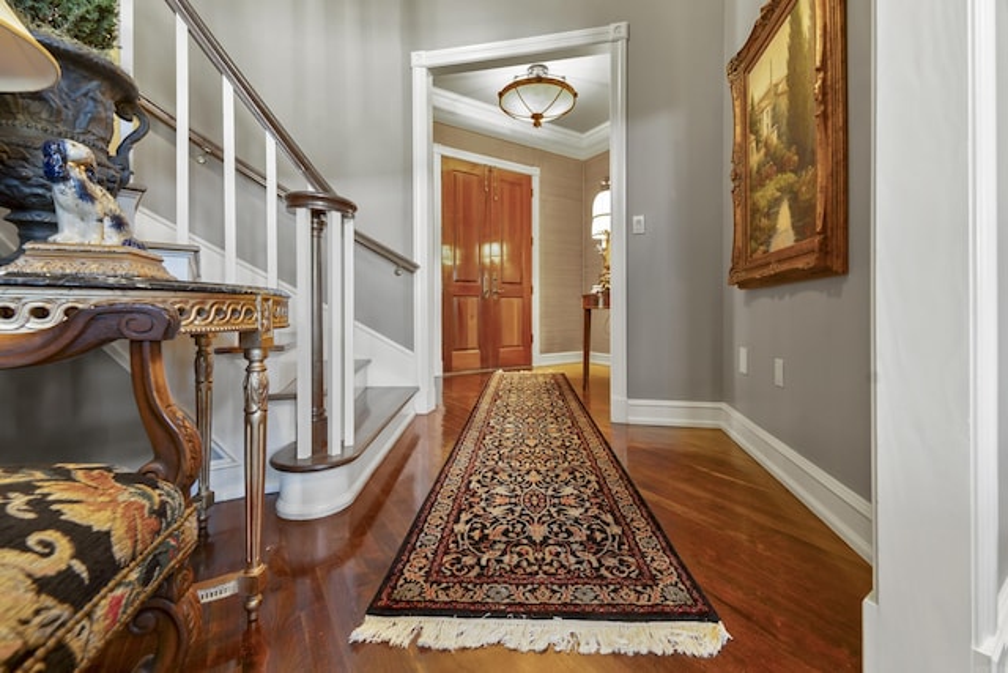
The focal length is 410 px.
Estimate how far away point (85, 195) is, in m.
0.77
